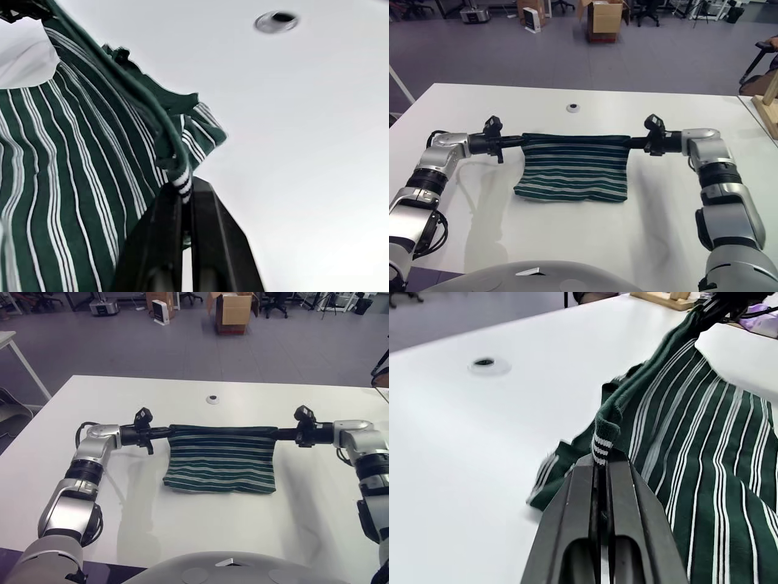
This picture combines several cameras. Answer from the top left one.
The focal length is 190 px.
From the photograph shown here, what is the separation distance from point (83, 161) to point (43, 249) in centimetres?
7.8

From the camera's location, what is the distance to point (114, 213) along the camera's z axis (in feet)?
0.485

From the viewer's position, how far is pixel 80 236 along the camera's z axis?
0.138m

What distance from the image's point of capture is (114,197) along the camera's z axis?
0.157 m

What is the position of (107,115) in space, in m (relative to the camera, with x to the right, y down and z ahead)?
(-0.093, -0.033, 0.206)

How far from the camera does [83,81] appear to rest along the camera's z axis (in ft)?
0.781

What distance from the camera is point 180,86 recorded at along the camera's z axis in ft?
0.823

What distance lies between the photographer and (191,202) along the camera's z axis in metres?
0.069

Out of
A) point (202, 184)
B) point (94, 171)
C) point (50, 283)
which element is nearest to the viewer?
point (202, 184)

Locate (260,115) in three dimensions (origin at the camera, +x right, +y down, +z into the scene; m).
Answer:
(0.073, -0.033, 0.211)

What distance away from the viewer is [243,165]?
181 millimetres

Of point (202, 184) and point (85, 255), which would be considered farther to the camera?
point (85, 255)

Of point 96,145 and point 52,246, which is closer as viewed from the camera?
point 52,246

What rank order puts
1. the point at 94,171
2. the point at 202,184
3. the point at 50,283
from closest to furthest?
the point at 202,184 < the point at 50,283 < the point at 94,171

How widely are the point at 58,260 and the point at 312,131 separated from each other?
0.812 feet

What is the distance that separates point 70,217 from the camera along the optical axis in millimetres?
148

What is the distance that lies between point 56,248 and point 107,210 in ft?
0.142

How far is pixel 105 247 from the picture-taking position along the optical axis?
0.434 feet

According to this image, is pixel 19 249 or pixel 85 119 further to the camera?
pixel 85 119

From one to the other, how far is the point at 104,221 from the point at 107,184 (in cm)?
3.3

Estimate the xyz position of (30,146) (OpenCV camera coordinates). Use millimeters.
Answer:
(-173, 1, 198)

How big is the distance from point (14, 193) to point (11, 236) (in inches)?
1.67

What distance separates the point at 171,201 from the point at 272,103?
0.189 m
